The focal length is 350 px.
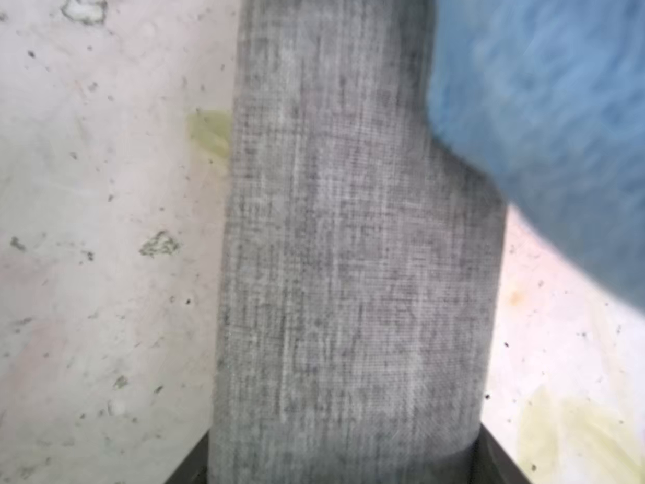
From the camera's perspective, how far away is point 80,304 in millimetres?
96

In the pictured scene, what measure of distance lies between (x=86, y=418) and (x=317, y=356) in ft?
0.230

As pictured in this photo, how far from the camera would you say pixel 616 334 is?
12.0cm

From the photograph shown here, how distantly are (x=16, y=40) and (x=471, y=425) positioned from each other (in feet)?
0.477

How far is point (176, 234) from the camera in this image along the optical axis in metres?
0.101

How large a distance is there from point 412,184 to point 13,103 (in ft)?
0.345

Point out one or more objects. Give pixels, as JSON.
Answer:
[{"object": "blue cloth", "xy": [635, 102]}]

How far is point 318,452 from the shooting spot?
0.227ft

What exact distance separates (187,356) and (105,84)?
2.88 inches

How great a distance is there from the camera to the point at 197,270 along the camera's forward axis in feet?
0.331

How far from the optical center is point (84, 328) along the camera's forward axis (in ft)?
0.316

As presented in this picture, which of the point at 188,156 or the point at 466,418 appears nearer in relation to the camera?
the point at 466,418

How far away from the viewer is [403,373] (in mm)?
69

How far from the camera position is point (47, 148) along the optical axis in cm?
9.8

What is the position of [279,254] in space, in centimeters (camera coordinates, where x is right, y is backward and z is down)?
(-0.7, -6.3, 0.2)

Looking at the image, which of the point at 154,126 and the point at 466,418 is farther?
the point at 154,126

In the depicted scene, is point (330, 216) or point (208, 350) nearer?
point (330, 216)

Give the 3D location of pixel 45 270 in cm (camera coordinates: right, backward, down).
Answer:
(-7.1, -9.6, 0.7)
